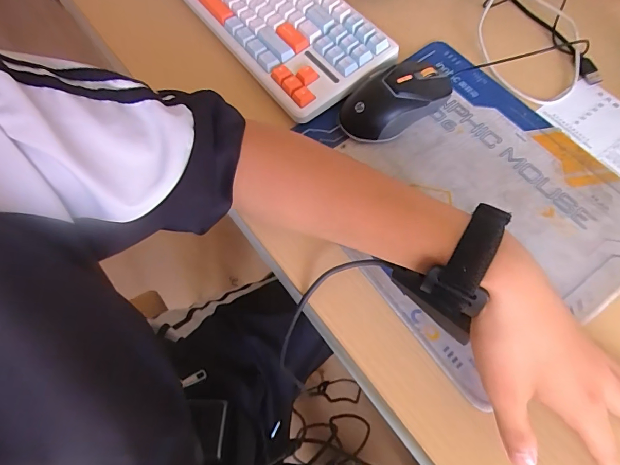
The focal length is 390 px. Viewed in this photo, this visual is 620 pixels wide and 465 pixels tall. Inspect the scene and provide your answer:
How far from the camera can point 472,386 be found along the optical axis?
302 mm

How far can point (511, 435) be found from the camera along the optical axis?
25.5 cm

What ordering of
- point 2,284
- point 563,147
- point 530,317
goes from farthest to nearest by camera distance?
point 563,147
point 530,317
point 2,284

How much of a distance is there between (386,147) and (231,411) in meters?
0.36

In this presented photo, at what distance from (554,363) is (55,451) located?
10.43 inches

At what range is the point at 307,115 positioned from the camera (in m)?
0.39

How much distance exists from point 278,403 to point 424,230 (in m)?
0.37

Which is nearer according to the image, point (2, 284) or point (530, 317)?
point (2, 284)

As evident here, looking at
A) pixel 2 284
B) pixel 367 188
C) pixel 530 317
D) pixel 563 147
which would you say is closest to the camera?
pixel 2 284

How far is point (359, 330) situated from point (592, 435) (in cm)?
15.7

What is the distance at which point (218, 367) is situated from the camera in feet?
1.62

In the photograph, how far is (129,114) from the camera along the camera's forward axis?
0.821ft

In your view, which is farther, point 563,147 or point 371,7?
point 371,7

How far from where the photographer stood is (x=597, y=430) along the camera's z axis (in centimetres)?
24.1

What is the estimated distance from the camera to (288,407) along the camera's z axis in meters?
0.52

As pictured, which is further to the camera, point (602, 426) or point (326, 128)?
point (326, 128)

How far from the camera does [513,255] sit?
0.22 m

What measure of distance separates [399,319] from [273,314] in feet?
0.82

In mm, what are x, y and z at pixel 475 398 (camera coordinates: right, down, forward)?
(122, 121, 299)

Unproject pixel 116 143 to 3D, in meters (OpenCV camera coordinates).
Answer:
(-0.123, -0.057, 0.238)

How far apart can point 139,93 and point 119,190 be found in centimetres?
6.9

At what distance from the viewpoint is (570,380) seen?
23.2 cm

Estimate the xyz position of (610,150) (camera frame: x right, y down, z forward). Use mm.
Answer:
(290, -80, 372)
